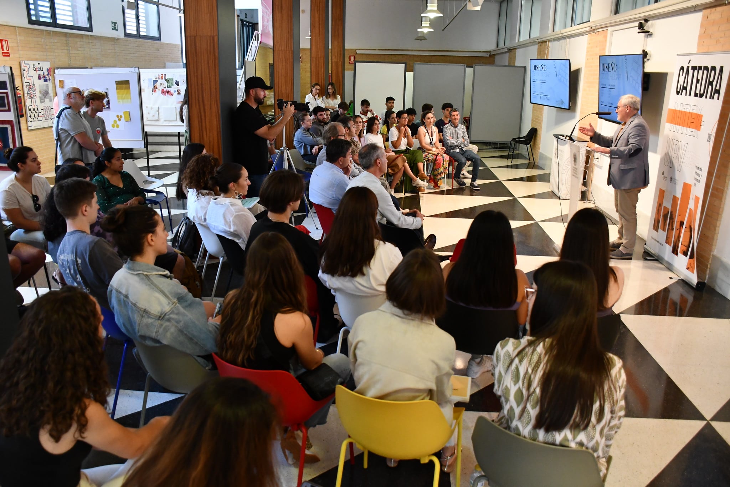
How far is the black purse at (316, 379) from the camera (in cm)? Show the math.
Edge pixels: (306, 391), (334, 370)
Physical span ~ 13.7 cm
Span in pixels = sqrt((334 - 306)**2 + (391 - 370)**2) = 35 px
Focal length ~ 550 px
Depth = focal length * physical span / span in pixels = 550 * 13.7 / 35 = 215.3 cm
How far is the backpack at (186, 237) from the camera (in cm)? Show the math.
Edge pixels: (192, 221), (175, 249)
Physical span ~ 25.4 cm
Span in pixels = sqrt((192 - 175)**2 + (249 - 221)**2) = 33 px
Depth = focal length * physical span / span in pixels = 550 * 25.4 / 33 = 423.3 cm
